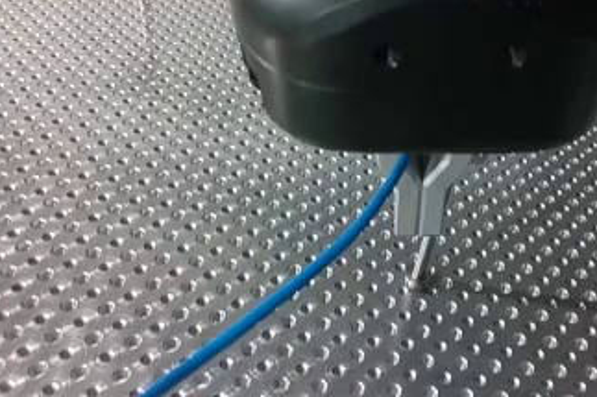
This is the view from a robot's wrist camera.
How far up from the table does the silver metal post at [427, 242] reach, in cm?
4.0 centimeters
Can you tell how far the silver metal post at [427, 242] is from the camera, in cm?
34.1 centimeters
